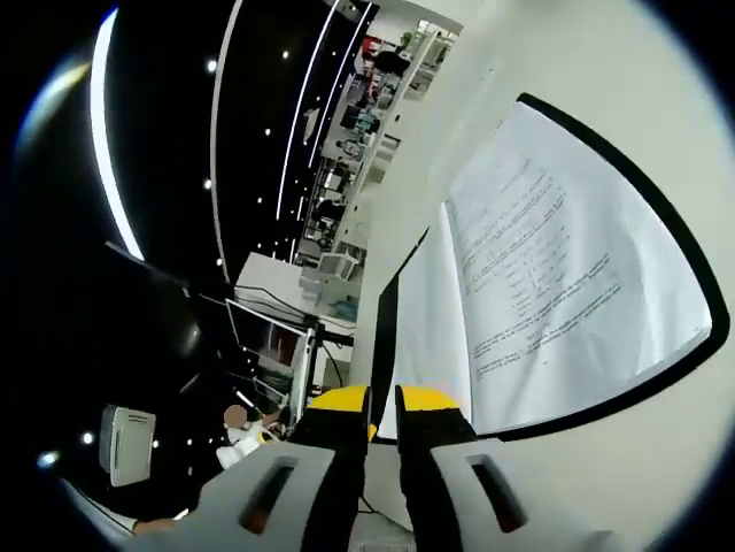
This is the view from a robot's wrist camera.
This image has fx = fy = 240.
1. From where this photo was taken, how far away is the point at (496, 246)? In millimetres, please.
Somewhere near 202 millimetres.
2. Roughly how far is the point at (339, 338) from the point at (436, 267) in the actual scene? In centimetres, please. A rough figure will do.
Approximately 57 centimetres.
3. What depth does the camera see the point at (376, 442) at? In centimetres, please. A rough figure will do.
Depth: 33 centimetres.
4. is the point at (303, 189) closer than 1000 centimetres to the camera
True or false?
True
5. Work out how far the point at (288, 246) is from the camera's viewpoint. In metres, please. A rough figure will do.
5.60 metres from the camera.
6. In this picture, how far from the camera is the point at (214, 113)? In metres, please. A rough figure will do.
Close to 1.71 metres.
